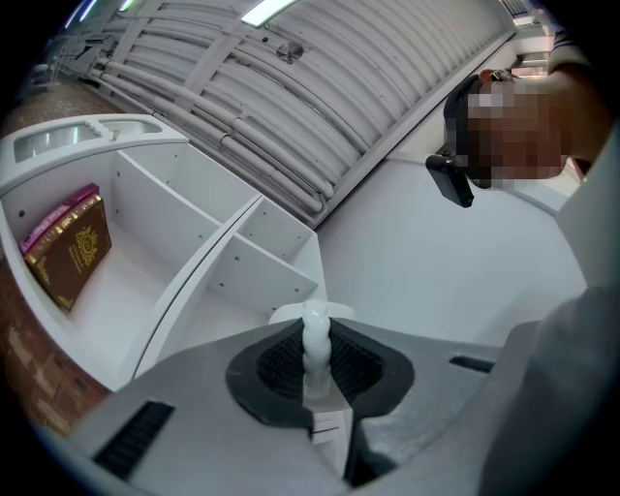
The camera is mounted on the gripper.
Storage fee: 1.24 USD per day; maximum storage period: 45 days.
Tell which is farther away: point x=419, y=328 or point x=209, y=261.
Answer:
point x=419, y=328
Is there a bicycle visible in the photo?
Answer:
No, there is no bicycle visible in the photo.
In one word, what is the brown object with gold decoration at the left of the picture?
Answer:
Book
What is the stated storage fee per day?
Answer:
The stated storage fee is 1.24 USD per day.
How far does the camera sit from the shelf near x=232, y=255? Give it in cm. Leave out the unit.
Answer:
33.8
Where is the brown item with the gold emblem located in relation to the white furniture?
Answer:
Inside a white compartment
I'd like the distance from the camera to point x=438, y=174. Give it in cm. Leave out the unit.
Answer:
17.2
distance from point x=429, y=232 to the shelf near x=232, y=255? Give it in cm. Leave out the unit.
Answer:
78.6
